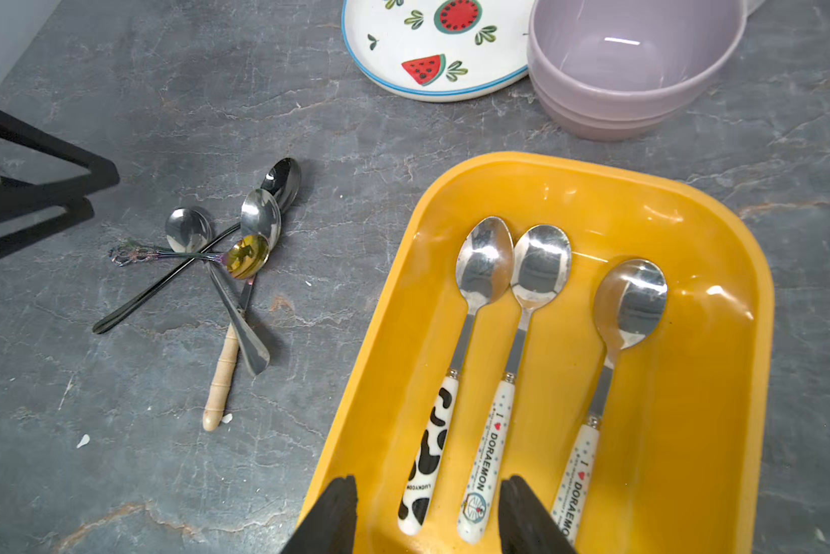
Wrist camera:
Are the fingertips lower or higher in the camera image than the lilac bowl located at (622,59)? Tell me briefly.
The fingertips are lower in the camera image.
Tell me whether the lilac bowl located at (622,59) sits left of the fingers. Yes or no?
No
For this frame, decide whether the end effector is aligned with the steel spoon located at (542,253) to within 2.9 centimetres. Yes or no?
No
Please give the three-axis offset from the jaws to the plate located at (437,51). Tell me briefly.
Should be 0.7 centimetres right, 13.8 centimetres up and 28.7 centimetres forward.
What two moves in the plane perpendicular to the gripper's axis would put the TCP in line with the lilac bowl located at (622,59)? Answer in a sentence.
It's 13.6 centimetres right and 12.4 centimetres up in the gripper's frame.
